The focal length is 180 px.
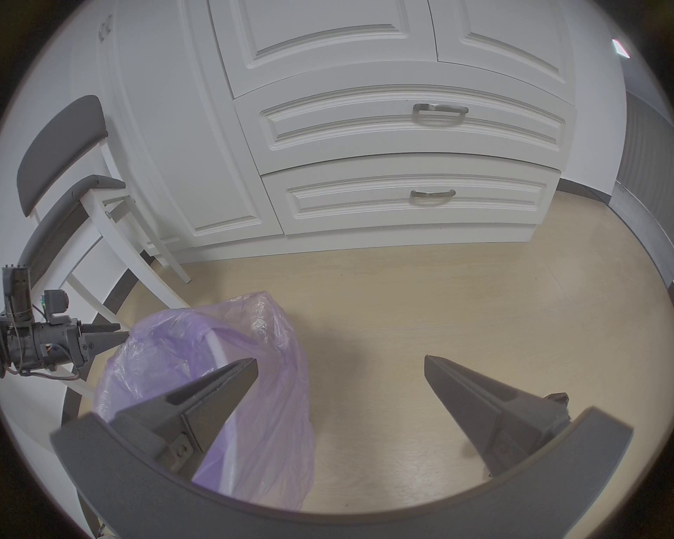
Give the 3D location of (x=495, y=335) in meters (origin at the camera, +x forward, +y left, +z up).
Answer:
(0.290, -0.327, -0.135)

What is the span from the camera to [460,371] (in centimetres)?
6.5

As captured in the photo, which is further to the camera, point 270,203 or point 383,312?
point 270,203

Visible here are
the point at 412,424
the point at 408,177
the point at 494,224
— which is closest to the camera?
the point at 412,424

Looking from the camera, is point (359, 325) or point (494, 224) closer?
point (359, 325)

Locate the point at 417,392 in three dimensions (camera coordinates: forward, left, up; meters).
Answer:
(0.262, -0.139, -0.210)

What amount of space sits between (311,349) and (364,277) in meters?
0.218

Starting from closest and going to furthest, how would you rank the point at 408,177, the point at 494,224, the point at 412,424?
1. the point at 412,424
2. the point at 408,177
3. the point at 494,224

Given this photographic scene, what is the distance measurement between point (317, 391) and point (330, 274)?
11.32 inches

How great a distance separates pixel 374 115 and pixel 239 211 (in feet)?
1.358

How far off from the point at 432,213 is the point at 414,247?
11.8cm

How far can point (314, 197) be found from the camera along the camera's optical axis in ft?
1.386

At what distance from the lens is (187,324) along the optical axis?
5.52 inches

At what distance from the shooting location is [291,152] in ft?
1.120

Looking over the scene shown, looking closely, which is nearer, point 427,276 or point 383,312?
point 383,312

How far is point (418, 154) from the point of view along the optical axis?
12.62 inches

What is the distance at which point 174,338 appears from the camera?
0.150 m

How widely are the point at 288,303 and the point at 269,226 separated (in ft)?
0.745

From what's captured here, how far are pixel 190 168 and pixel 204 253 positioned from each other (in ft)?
1.176

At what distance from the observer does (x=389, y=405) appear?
10.15 inches

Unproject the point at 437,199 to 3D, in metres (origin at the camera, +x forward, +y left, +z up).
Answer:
(0.389, -0.243, 0.170)

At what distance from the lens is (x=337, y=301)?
0.427m

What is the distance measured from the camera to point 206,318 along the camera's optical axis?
0.148 meters
